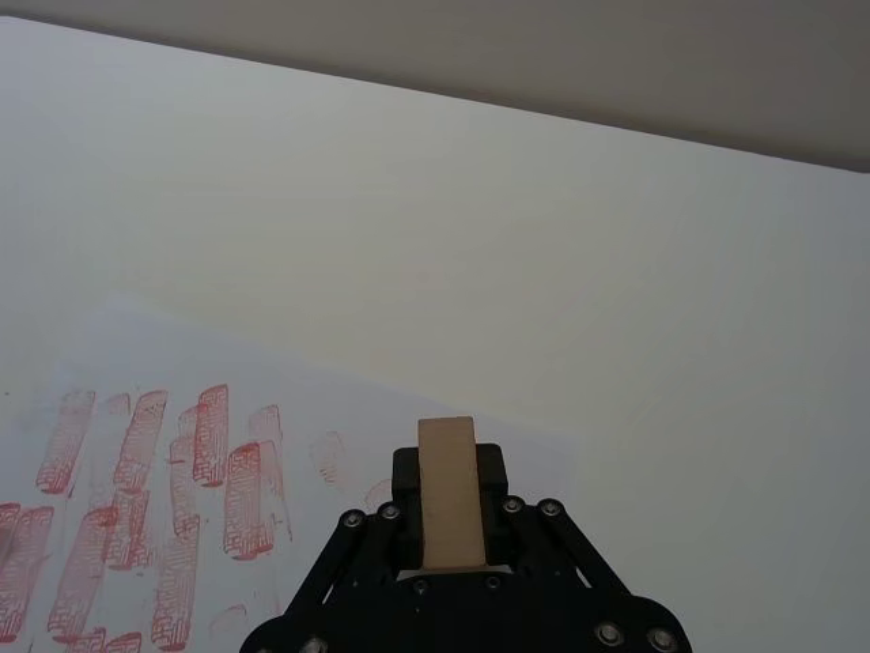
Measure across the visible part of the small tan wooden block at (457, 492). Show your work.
Physical size ≈ 1.7 cm
Edges: (421, 494), (479, 491)
Size in pixels = √((479 - 421)² + (494 - 491)²) = 58 px
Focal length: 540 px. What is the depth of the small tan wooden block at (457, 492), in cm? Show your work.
Distance from the camera = focal length · physical size / size in pixels = 540 · 1.7 / 58 = 15.8 cm
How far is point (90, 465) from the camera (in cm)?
19.8
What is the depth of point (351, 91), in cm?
31.1
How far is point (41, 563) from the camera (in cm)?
18.0
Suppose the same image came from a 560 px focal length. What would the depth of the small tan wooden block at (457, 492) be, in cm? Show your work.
Distance from the camera = focal length · physical size / size in pixels = 560 · 1.7 / 58 = 16.4 cm
